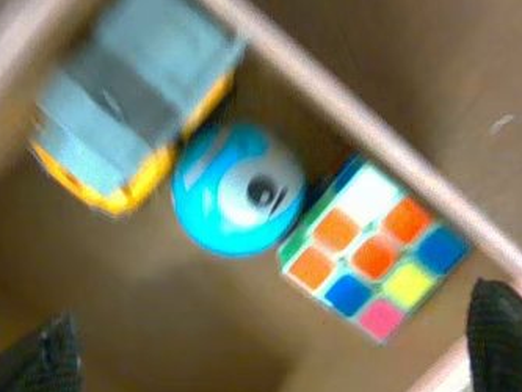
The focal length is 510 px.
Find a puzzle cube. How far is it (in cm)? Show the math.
Position in the image: (370, 251)
Edge pixels: (313, 206), (425, 299)
Size in the image = √((425 - 313)² + (299 - 206)²) = 146 px
True size ≈ 6.1 cm
Distance = focal length · true size / size in the image = 510 · 6.1 / 146 = 21.3 cm
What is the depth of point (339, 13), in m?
0.26
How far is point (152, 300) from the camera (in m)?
0.28
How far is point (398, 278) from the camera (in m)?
0.21
